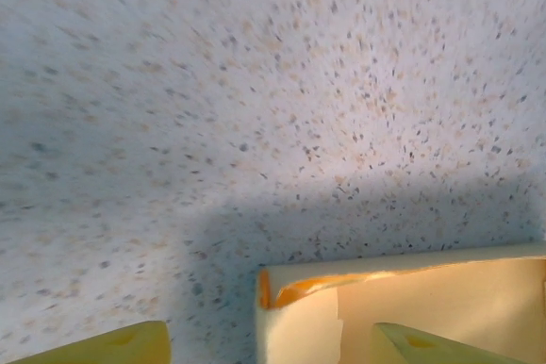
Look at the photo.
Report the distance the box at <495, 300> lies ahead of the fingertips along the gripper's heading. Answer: 2.9 in
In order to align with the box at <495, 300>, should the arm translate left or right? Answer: right
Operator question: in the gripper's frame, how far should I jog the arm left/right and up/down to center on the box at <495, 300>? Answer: right 4.4 in, down 2.0 in
